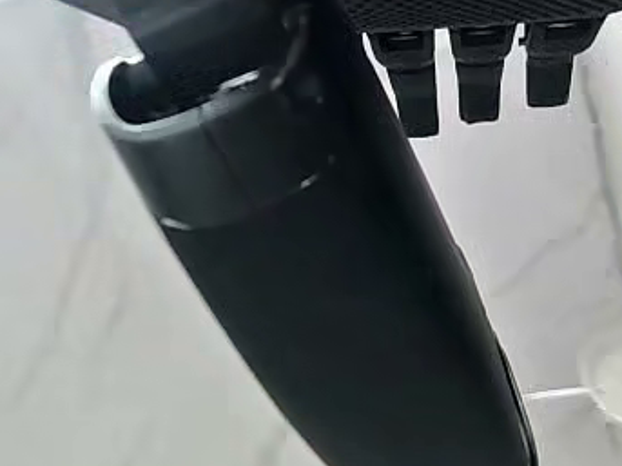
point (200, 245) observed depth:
0.068 metres
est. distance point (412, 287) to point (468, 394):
0.021 metres
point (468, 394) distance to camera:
0.079 metres
